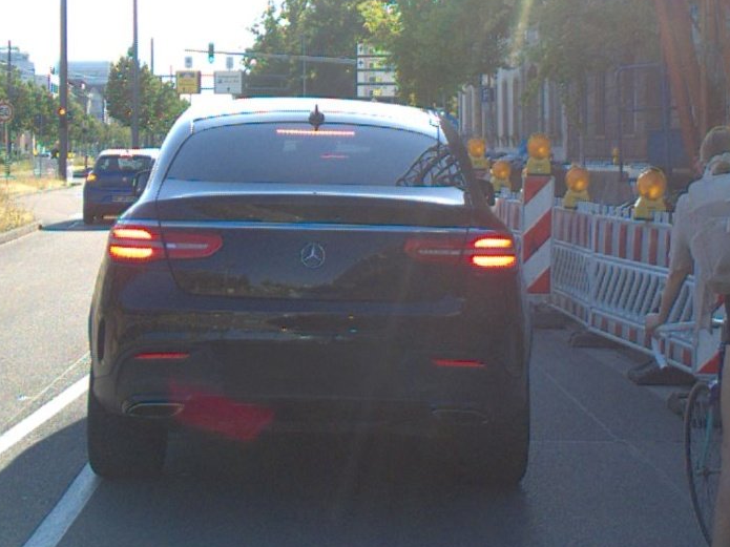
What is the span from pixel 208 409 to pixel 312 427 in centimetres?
58

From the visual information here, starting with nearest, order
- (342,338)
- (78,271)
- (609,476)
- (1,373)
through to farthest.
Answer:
(342,338), (609,476), (1,373), (78,271)

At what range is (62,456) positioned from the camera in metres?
8.49

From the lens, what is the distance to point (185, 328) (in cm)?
707

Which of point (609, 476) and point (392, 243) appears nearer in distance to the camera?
point (392, 243)

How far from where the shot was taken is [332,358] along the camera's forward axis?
6.97 metres

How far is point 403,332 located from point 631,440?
8.76ft

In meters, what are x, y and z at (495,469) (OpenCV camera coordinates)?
(0.60, 0.85, 7.83)

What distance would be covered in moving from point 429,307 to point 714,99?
972 centimetres

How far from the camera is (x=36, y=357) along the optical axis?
40.0 feet

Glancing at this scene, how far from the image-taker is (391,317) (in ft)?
22.9

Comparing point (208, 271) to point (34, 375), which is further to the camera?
point (34, 375)

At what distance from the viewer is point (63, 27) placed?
72.8 meters

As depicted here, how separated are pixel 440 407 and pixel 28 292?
11304 mm

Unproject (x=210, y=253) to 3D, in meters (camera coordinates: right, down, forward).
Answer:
(-0.64, -0.08, 7.01)

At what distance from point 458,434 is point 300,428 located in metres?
0.95

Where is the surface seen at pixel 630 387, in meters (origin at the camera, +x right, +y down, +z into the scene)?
(1.76, 0.72, 11.34)

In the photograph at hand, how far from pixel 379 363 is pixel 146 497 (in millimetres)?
1097

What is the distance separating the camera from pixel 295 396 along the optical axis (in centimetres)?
698

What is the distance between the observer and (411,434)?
798 cm

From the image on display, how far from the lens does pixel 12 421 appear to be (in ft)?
31.3

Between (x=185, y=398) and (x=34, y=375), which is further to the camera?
(x=34, y=375)

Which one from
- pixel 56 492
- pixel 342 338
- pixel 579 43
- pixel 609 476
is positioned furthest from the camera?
pixel 579 43
